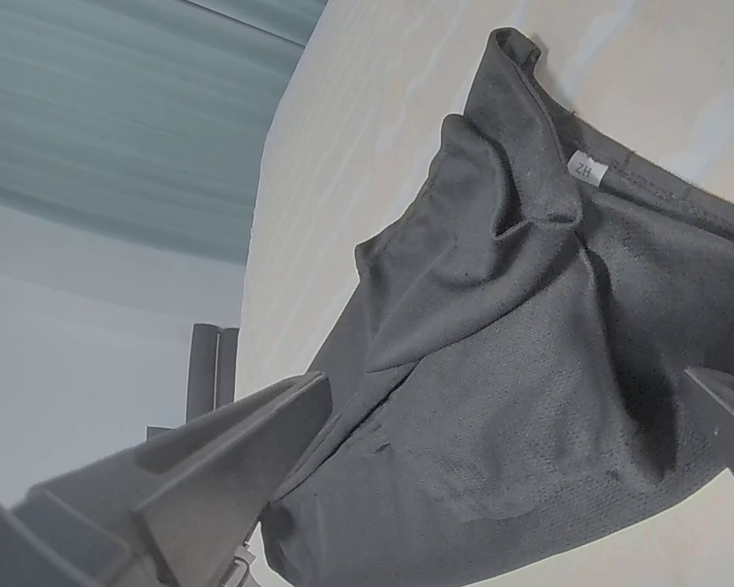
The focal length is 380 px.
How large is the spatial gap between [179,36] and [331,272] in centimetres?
159.3

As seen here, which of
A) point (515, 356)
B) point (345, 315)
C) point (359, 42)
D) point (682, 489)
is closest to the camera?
point (682, 489)

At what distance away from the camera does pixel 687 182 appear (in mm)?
92

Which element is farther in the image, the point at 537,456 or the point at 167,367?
the point at 167,367

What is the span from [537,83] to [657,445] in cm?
15.8

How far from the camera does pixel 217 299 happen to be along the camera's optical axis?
101.29 inches

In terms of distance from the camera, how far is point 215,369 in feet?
7.973

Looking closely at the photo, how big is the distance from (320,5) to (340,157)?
1.283 m

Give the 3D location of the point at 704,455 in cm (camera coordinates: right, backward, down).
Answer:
(8.7, -8.0, 5.2)

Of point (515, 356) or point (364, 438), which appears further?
point (364, 438)

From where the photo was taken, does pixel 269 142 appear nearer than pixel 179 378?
Yes

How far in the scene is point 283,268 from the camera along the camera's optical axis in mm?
642

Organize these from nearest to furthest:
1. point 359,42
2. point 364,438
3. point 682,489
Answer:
1. point 682,489
2. point 364,438
3. point 359,42

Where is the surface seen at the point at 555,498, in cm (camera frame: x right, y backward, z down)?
(6.1, -12.4, 7.7)

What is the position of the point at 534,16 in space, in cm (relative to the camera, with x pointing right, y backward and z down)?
(8.6, -16.1, -15.2)

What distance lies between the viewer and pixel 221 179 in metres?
2.065

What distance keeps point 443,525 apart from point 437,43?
1.065 ft

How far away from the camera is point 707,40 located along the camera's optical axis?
0.252ft

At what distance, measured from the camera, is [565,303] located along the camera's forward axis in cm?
12.2

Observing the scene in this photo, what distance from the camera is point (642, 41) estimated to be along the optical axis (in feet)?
0.334

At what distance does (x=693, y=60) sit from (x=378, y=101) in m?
0.321

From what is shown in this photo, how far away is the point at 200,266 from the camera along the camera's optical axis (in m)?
2.609

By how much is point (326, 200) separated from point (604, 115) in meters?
0.376
